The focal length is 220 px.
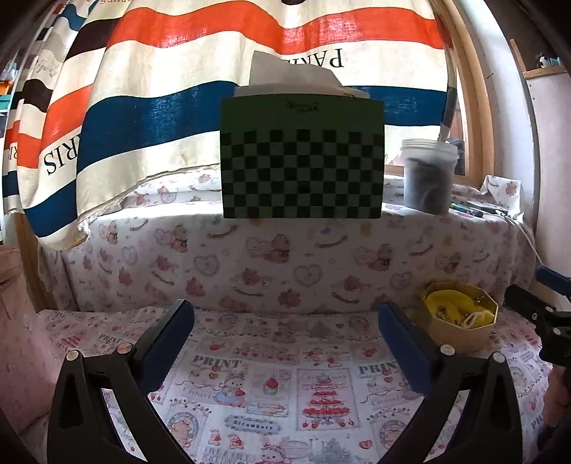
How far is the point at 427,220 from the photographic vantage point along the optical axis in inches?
9.51

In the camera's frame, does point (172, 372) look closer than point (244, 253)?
Yes

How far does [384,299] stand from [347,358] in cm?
11.2

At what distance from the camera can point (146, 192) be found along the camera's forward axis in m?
0.348

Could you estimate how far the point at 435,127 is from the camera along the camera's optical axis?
0.247m

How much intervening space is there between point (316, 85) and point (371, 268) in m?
0.231

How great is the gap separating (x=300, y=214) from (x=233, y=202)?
0.071m

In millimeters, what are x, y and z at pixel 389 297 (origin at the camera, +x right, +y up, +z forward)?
(148, -84, 276)

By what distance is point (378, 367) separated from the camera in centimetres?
18.5

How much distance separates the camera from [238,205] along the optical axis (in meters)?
0.224

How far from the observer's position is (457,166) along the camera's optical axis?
39.4 centimetres

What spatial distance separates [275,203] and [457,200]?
36.5 centimetres

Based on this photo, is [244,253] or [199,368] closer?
[199,368]

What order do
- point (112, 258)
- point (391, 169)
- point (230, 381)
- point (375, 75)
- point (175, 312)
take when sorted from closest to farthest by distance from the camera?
point (175, 312) < point (230, 381) < point (375, 75) < point (112, 258) < point (391, 169)

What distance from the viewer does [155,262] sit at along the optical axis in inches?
10.79

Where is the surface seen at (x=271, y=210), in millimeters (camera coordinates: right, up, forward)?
(-13, 29, 225)

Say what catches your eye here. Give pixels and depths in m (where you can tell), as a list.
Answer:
- gold octagonal box (460,321)
- translucent tub (428,175): 0.244 m
- green checkered tissue box (302,157): 0.205 m
- printed cloth (271,378): 0.179 m

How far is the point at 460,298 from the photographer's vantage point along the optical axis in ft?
0.771
